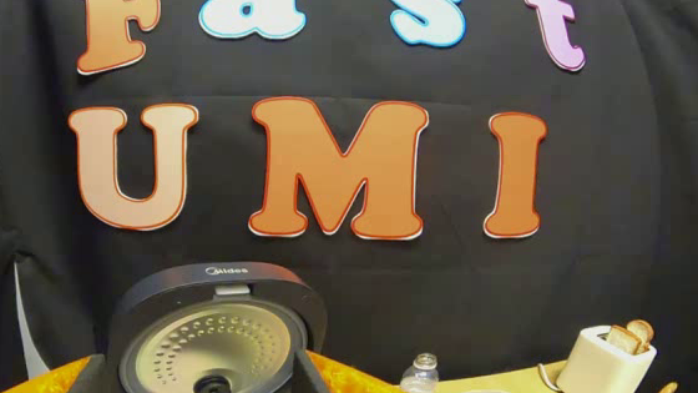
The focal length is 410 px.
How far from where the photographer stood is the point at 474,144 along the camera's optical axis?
863 millimetres

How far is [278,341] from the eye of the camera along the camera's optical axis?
0.407 meters

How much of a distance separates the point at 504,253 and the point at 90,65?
1096mm

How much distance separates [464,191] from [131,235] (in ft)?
2.501

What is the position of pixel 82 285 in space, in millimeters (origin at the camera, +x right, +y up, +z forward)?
(-693, -286, 870)

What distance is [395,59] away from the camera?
83.0 centimetres

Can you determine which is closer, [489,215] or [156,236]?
[156,236]

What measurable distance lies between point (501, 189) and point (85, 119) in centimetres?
98.3

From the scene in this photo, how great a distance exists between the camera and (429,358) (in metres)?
0.634

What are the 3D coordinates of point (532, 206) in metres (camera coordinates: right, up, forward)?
(0.455, -0.028, 0.892)

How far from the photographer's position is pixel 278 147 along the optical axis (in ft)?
2.625

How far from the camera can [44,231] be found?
79.1 cm

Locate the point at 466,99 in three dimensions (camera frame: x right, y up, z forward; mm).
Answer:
(281, 235, 855)

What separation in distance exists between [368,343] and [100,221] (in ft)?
2.345

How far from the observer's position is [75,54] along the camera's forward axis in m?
0.734

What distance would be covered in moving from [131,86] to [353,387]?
87.1 cm

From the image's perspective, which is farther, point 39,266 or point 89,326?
point 89,326

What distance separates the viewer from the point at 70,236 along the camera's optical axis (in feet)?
2.734

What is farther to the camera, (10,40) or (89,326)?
(89,326)

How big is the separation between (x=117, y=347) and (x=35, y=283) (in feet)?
2.585

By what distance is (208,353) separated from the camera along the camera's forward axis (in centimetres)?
36.7
